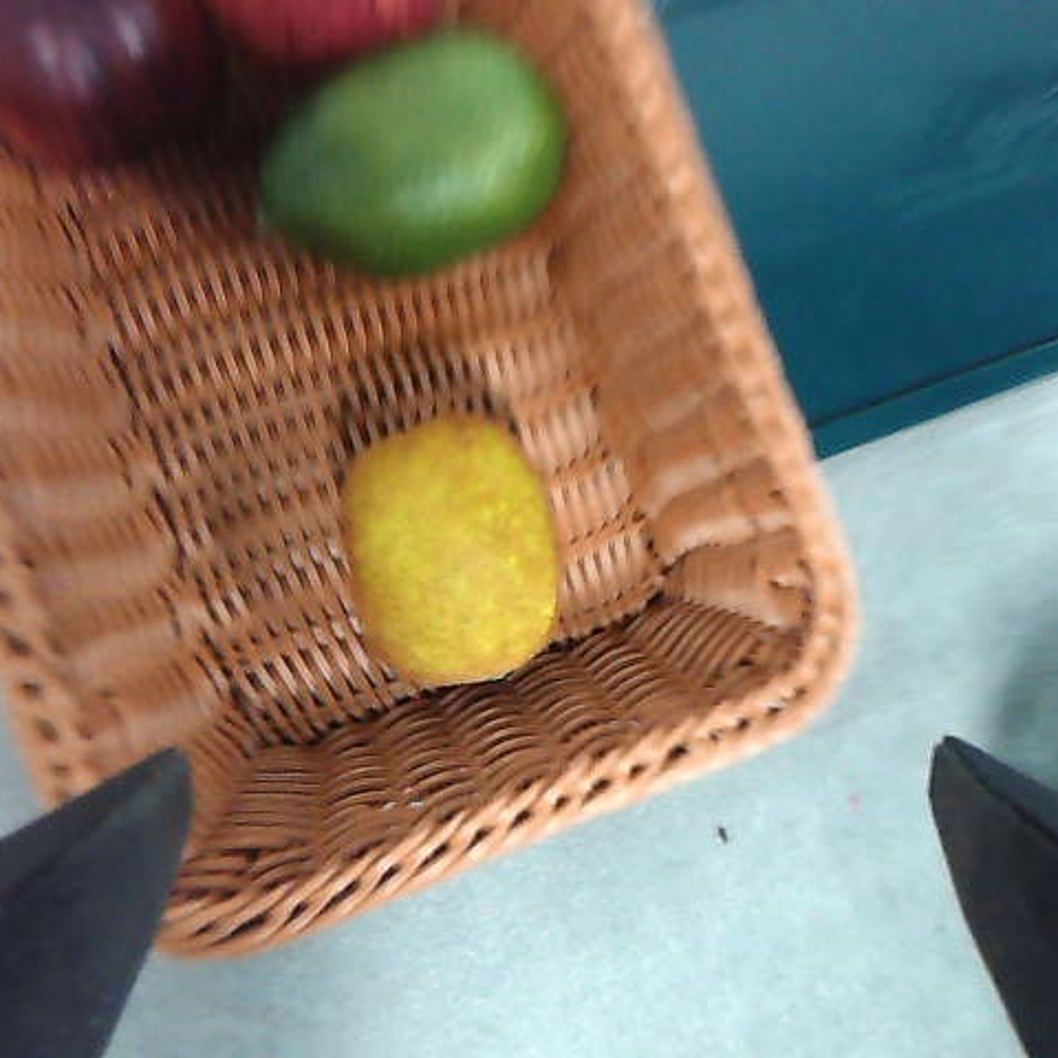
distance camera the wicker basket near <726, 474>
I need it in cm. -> Close to 26.8 cm.
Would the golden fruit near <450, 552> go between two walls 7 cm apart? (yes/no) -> Yes.
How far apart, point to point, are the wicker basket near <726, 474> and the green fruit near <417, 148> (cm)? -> It's about 11.5 cm.
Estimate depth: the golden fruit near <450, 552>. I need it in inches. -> It's roughly 9.7 in from the lens.
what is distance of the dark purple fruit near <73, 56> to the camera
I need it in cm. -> Its depth is about 23.7 cm.
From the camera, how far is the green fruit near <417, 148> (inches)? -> The camera is 9.9 in from the green fruit near <417, 148>.
